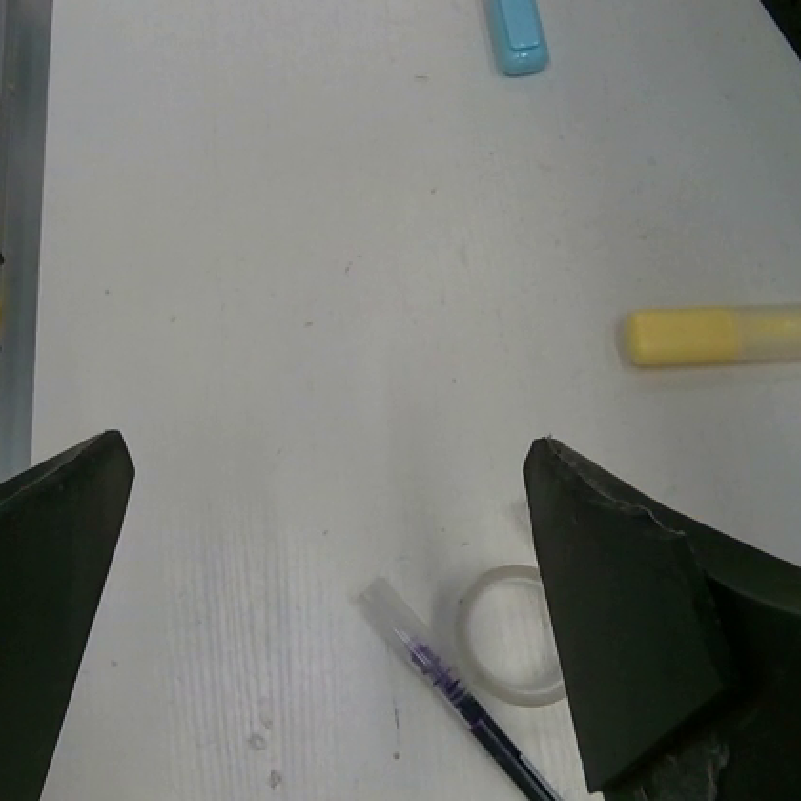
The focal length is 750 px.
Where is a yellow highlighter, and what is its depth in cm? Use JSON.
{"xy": [723, 334], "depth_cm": 30.7}
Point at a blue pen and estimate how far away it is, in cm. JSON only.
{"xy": [515, 27], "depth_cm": 36.5}
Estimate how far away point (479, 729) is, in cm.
28.1
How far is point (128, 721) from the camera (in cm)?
30.1
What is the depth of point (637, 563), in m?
0.09
